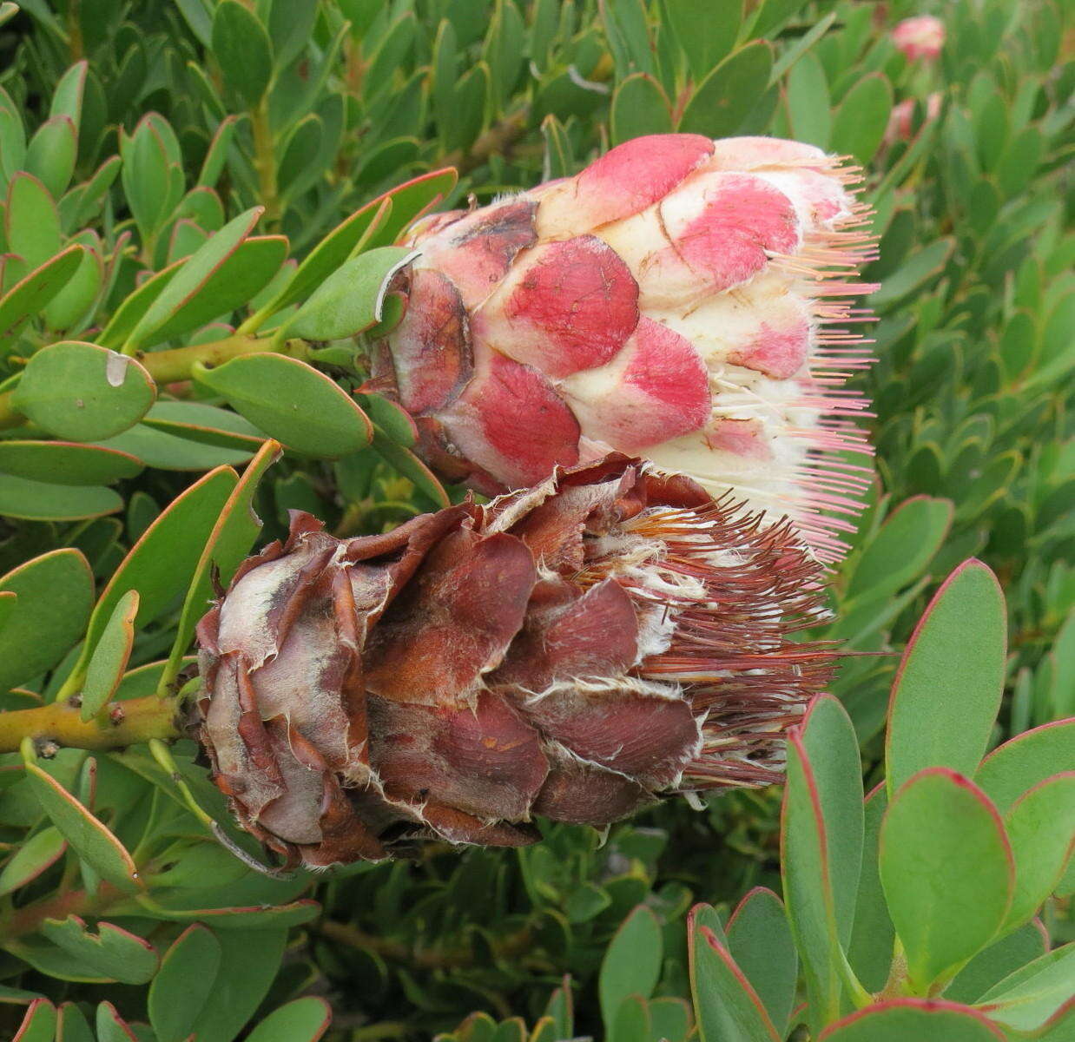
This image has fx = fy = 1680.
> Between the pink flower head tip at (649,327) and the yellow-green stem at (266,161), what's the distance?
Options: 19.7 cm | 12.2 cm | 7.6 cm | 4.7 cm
12.2 cm
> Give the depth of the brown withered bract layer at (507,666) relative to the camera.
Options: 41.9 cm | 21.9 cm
21.9 cm
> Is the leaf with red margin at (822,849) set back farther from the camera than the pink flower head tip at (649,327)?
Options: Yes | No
No
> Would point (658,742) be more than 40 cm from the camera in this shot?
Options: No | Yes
No
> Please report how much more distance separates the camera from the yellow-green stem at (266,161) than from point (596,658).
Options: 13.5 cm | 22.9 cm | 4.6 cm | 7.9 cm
13.5 cm
